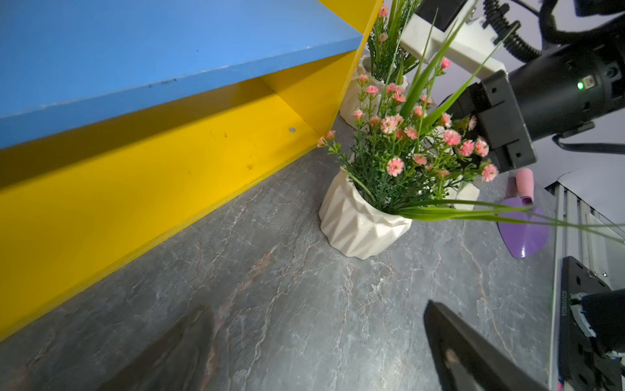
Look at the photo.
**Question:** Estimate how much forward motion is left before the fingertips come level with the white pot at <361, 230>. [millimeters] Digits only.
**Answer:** 109

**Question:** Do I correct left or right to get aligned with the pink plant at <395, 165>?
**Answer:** right

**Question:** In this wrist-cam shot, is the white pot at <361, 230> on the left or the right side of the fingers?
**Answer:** right

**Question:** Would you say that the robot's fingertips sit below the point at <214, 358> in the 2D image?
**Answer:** no

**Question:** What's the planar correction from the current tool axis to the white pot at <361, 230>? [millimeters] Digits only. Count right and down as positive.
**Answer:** 44, 36

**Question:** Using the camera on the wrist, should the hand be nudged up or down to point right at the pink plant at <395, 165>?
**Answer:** up

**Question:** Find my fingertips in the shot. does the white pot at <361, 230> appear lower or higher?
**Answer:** higher

